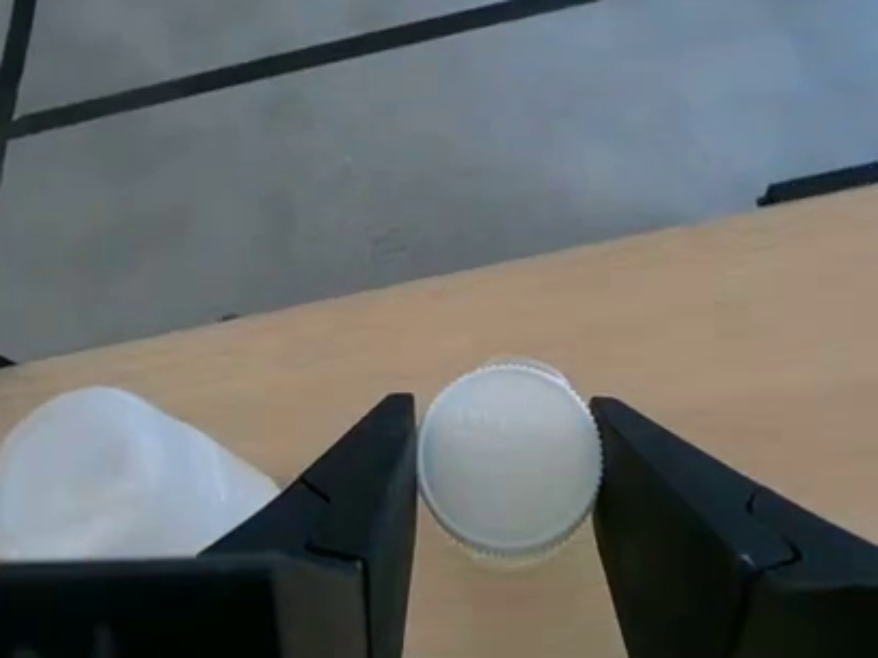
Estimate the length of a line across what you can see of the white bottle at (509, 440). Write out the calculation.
True size ~ 2.8 cm
Edges: (509, 361), (509, 557)
Size in the image = 557 - 361 = 196 px
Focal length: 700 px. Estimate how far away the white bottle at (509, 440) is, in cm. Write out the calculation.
Distance from the camera = focal length * true size / size in the image = 700 * 2.8 / 196 = 10.0 cm
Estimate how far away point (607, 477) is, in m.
0.095
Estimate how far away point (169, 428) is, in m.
0.119
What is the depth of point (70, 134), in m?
1.648
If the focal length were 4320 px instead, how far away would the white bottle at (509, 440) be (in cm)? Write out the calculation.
Distance from the camera = focal length * true size / size in the image = 4320 * 2.8 / 196 = 61.7 cm
